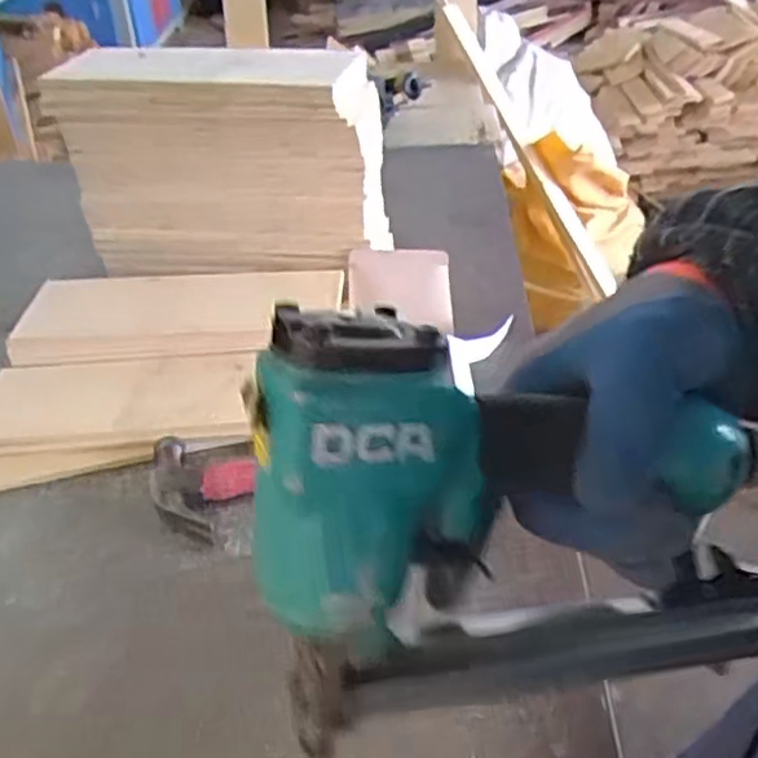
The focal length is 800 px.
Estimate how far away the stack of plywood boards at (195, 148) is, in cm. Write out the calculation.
Edge pixels: (42, 106), (379, 97)
True size ~ 39.8 cm
Size in the image = sqrt((379 - 42)**2 + (106 - 97)**2) = 337 px
Distance from the camera = focal length * true size / size in the image = 800 * 39.8 / 337 = 94.5 cm
